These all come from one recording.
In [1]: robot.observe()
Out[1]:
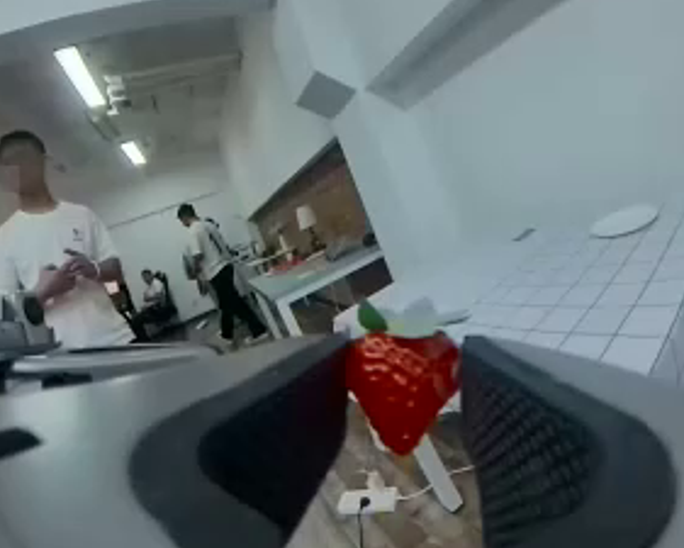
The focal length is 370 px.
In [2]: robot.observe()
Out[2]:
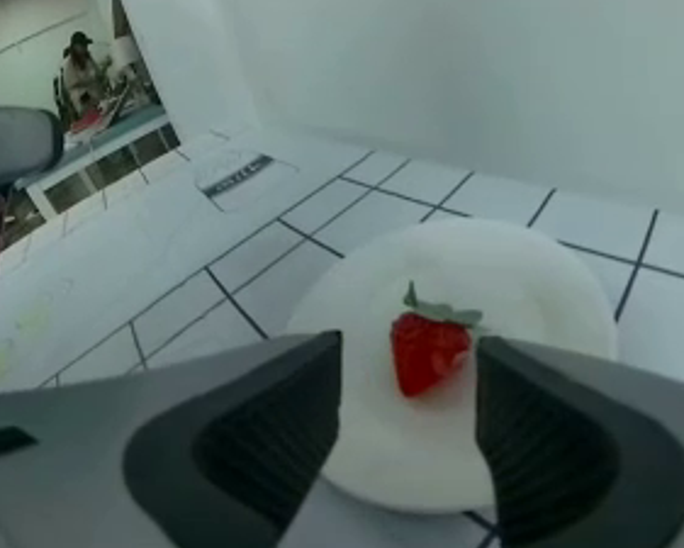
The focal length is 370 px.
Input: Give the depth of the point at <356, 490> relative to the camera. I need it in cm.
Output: 15 centimetres
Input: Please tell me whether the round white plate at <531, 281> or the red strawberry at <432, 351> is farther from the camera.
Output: the round white plate
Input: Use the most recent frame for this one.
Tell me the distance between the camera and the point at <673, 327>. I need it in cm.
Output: 13 centimetres
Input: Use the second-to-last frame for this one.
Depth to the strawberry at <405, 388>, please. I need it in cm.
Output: 11 centimetres
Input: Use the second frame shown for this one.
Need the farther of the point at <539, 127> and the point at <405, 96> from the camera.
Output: the point at <405, 96>
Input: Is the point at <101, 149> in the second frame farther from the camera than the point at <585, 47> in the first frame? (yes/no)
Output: yes
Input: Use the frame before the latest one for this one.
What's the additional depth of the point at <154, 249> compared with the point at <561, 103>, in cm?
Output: 444 centimetres
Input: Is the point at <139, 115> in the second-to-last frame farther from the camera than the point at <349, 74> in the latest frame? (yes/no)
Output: yes
